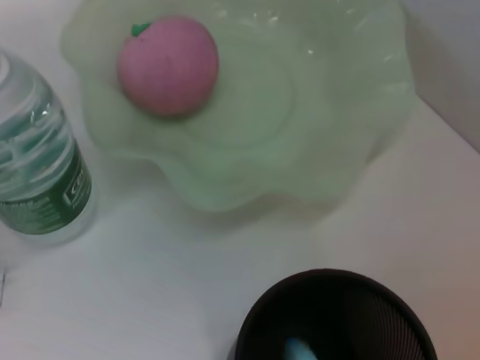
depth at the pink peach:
13 inches
